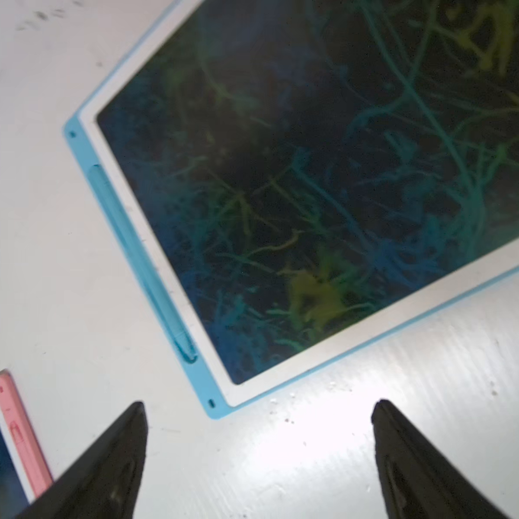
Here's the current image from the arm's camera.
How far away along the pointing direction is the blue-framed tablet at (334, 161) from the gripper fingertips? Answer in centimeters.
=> Approx. 7.7 centimeters
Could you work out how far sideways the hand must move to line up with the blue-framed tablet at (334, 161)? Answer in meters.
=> 0.037 meters to the right
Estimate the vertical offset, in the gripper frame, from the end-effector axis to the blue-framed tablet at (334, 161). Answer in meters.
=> 0.064 meters up
